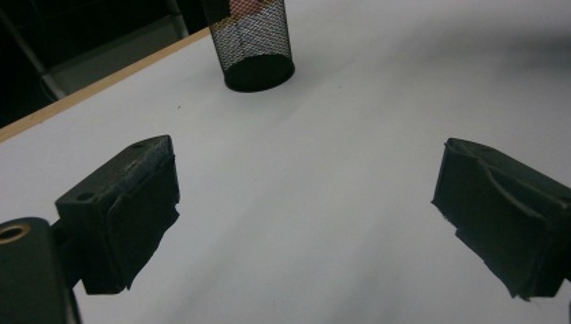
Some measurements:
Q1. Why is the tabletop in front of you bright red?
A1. It isn't red; it's whitish grey.

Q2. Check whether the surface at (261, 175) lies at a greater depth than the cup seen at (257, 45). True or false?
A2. false

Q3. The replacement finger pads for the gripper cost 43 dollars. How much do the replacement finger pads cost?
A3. The replacement finger pads cost 43 dollars.

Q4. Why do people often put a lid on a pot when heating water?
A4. A lid keeps the heat in, so the water boils faster.

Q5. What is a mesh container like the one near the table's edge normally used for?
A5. It is normally used for holding pens, pencils and other small desk items.

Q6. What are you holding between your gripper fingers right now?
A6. Nothing; the gripper is open and empty.

